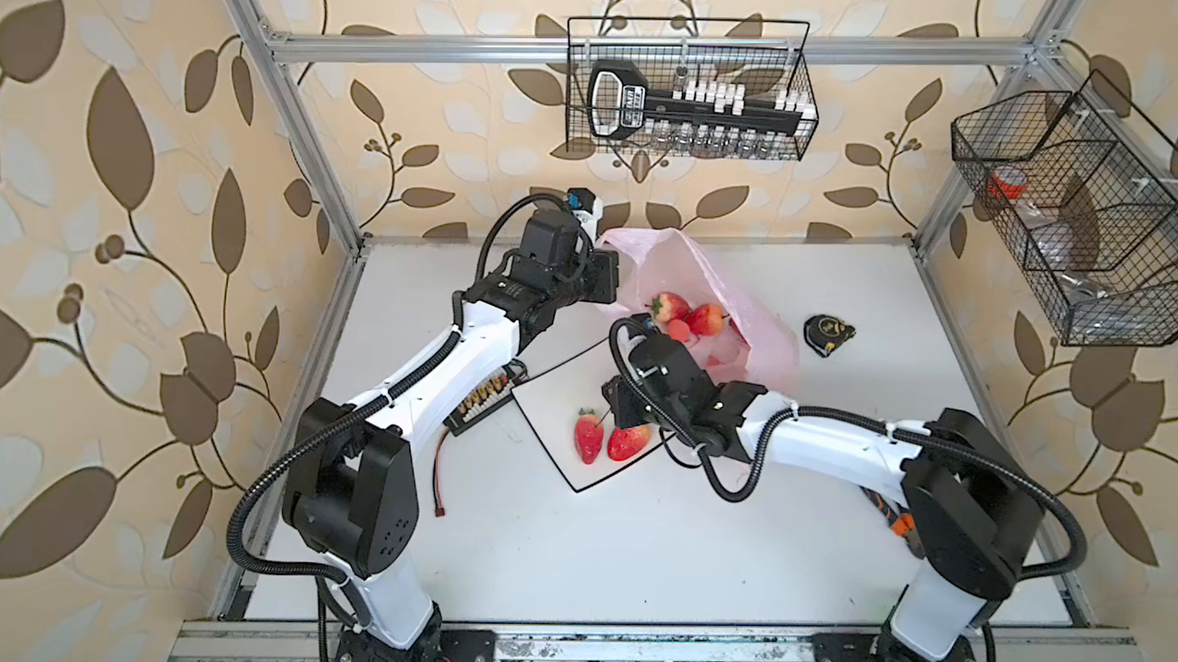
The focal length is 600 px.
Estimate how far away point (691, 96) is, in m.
0.841
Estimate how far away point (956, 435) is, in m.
0.484
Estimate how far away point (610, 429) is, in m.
0.936
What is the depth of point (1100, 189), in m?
0.786
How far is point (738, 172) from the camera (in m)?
1.138
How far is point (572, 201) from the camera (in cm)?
75.2
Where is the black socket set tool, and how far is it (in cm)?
(621, 99), 85.6 cm
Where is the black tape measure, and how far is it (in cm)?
(824, 333), 104.5 cm
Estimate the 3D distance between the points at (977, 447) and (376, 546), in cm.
48.7
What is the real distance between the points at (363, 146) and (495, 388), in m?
0.513
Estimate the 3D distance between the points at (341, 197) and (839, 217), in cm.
99.9
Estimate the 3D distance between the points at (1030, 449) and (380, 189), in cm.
123.7
